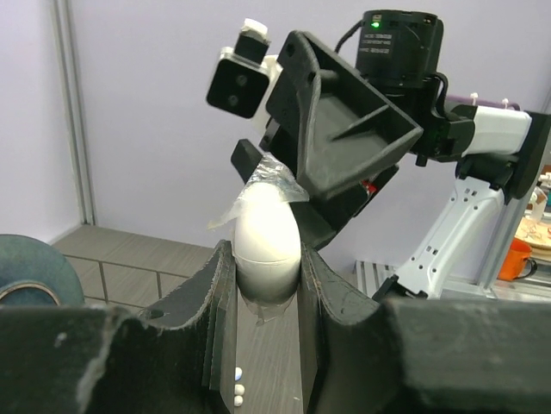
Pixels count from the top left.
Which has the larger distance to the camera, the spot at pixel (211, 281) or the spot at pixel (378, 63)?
the spot at pixel (378, 63)
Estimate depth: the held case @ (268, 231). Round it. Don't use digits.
eleven centimetres
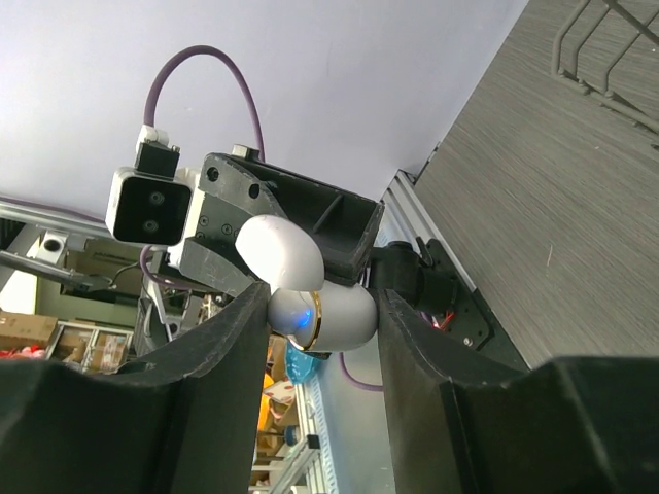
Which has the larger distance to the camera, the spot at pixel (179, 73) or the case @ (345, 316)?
the spot at pixel (179, 73)
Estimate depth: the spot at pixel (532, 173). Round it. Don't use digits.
fifty centimetres
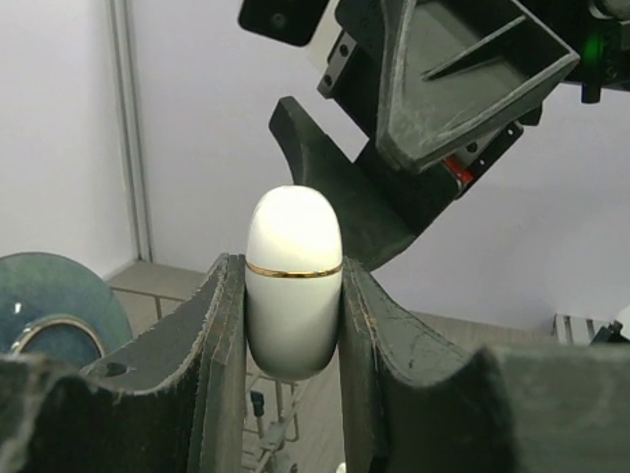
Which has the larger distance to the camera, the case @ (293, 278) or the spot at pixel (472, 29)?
the spot at pixel (472, 29)
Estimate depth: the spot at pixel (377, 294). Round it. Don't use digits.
eleven centimetres
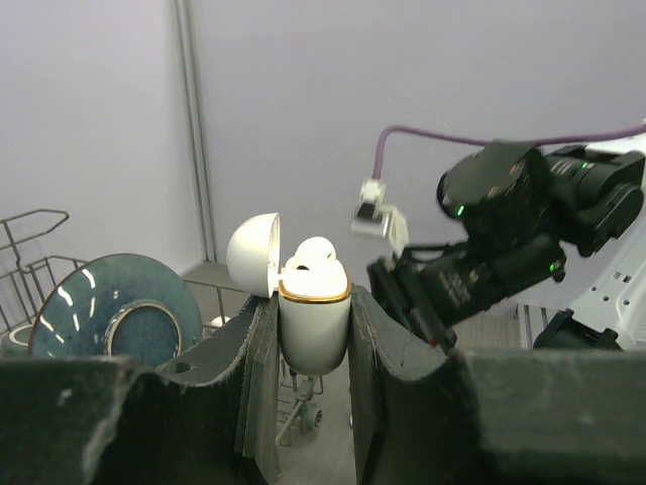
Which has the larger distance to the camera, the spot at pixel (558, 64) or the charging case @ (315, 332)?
the spot at pixel (558, 64)
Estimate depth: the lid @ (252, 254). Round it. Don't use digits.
eleven centimetres
